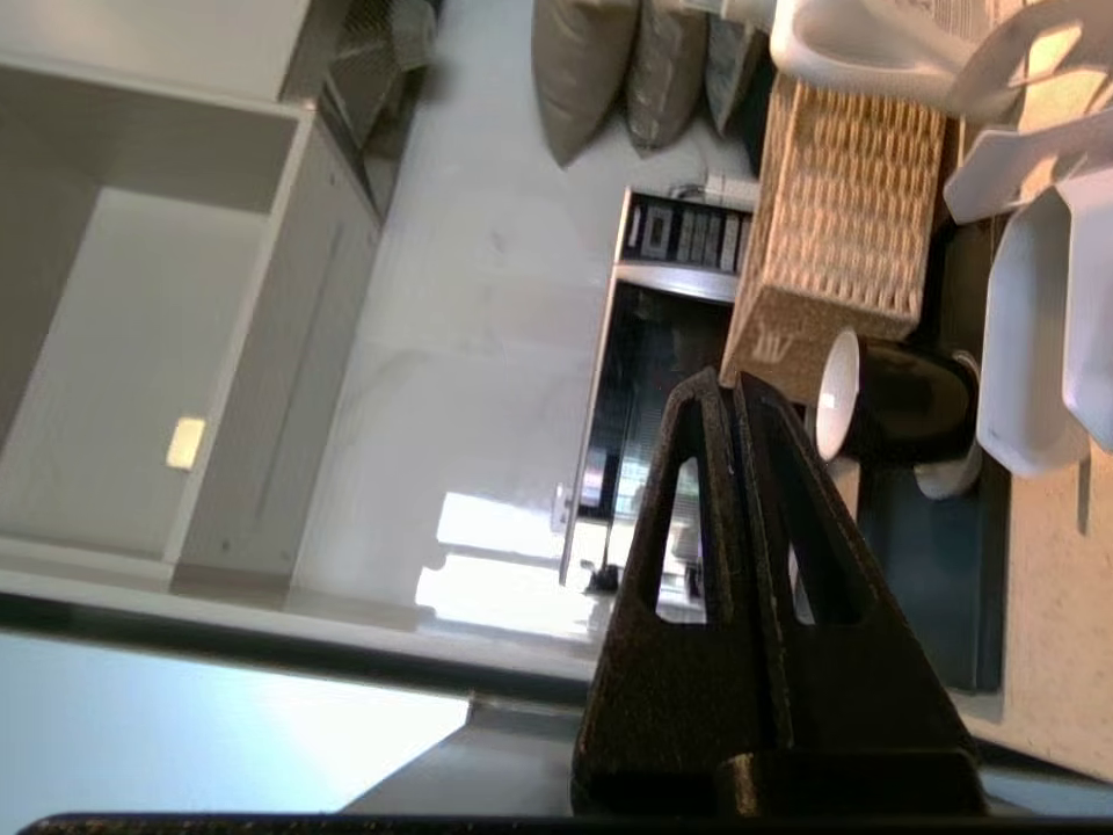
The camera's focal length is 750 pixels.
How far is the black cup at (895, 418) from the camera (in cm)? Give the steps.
Physical size ≈ 8.4 cm
Opposite edges: (892, 464), (900, 343)
Apparent size = √((900 - 892)² + (464 - 343)²) = 121 px
Distance = focal length · physical size / apparent size = 750 · 8.4 / 121 = 52.1 cm
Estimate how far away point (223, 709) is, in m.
0.580
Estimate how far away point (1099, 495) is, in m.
0.398
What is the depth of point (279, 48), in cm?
119.4
